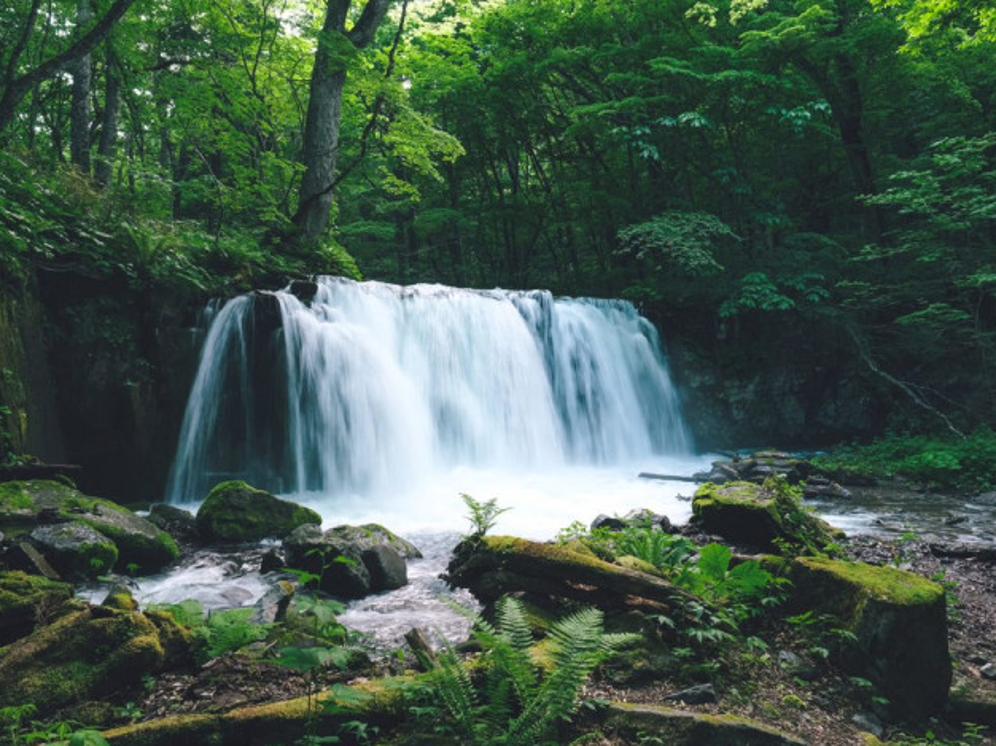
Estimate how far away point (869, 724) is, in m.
3.151
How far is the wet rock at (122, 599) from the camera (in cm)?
358.8
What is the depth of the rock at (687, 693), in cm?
315.6
